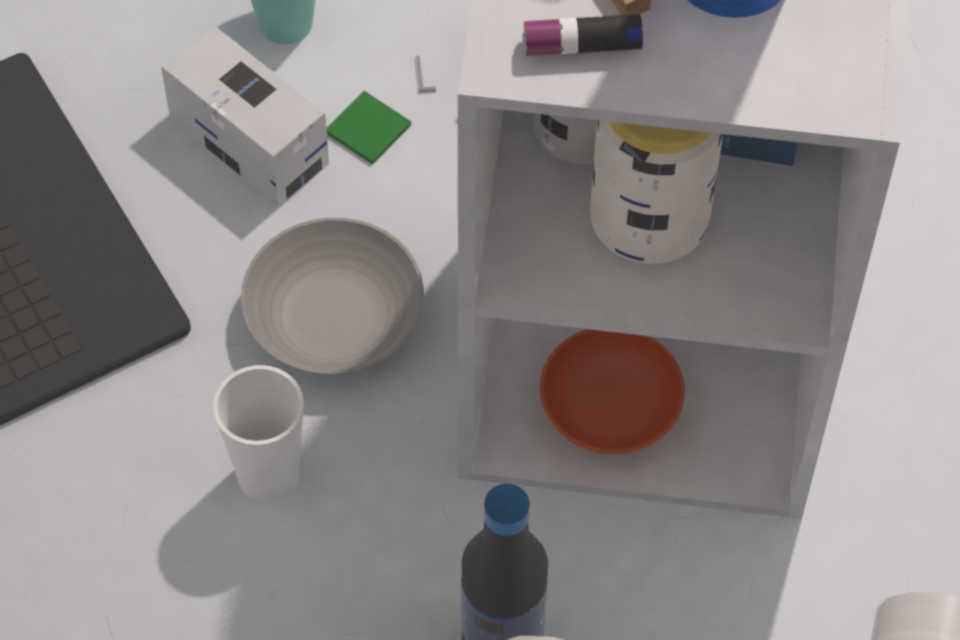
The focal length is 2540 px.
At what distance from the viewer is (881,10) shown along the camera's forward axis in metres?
1.543

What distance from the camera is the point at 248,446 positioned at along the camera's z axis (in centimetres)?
182.9

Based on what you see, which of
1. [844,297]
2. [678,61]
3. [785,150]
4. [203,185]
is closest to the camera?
[678,61]

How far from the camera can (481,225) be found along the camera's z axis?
1696 mm

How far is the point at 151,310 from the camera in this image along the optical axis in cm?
199.8

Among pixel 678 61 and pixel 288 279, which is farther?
pixel 288 279

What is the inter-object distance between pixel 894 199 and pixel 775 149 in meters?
0.334

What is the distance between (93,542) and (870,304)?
63.6 centimetres

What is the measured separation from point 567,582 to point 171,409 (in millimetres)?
337

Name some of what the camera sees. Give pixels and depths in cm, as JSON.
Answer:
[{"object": "box", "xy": [246, 115], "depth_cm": 202.0}, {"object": "bottle", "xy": [504, 572], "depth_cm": 171.5}]

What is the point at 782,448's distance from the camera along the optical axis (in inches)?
76.39

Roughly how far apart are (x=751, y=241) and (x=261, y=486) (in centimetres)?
42.0

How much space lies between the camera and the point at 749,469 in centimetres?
193.1

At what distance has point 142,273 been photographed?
6.612 feet

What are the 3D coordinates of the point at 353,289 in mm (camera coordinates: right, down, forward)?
(-100, -24, 2018)

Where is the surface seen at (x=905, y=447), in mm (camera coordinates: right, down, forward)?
(327, 98, 1954)

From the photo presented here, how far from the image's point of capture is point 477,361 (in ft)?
5.992

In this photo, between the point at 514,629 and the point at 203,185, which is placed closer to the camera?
the point at 514,629
